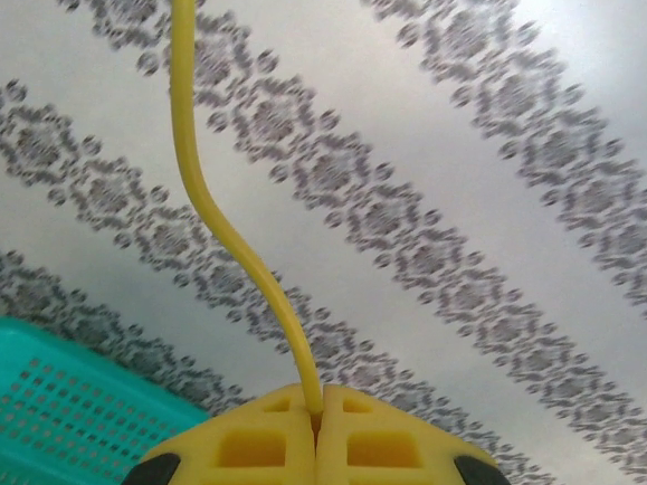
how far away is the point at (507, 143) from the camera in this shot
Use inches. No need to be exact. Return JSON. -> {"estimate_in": 13}
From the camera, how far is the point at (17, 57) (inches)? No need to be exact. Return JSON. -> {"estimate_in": 12}
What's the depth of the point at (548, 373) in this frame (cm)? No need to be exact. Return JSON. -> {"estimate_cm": 46}
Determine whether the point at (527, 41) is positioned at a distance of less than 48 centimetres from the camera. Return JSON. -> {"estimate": true}
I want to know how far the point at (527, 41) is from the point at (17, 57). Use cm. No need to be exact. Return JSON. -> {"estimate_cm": 35}
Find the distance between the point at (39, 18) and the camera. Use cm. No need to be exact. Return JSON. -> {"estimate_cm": 28}
